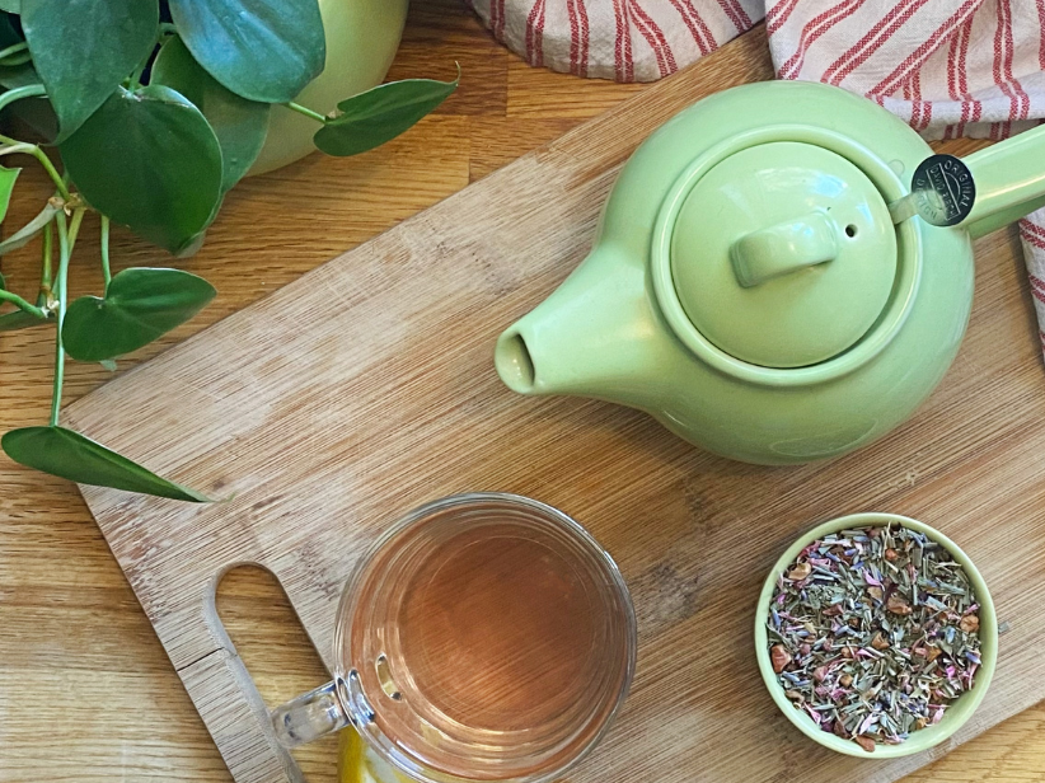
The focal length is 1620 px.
### I need to know which of the green teapot at (787, 271) and pixel (51, 711) is farther from the camera.
pixel (51, 711)

### does the teapot lid sit closer to the lens than pixel (741, 502) does
Reply YES or NO.
YES

### Need to know if the metal tag on teapot at (937, 192) is further from the camera than pixel (868, 782). Reply YES or NO.
NO

### Can you measure the glass mug at (477, 647) to the metal tag on teapot at (937, 192)?
22.2 centimetres

### How much distance separates the camera from the glass mug?
55.6 centimetres

### From the camera, how far is pixel (591, 622)?
55.3 centimetres

